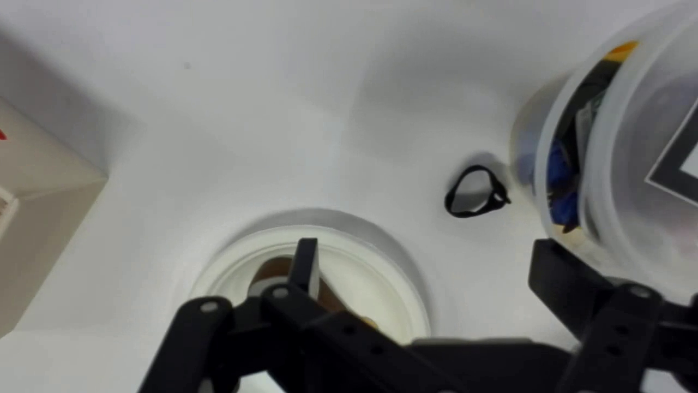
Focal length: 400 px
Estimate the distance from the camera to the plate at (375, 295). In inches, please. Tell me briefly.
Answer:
10 inches from the camera.
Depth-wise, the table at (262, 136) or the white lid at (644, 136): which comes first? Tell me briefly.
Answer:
The white lid is nearer.
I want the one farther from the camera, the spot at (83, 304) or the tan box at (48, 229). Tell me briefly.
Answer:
That would be the spot at (83, 304).
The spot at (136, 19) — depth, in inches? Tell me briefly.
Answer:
About 9 inches from the camera.
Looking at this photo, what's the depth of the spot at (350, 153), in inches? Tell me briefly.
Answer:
I'd estimate 9 inches.
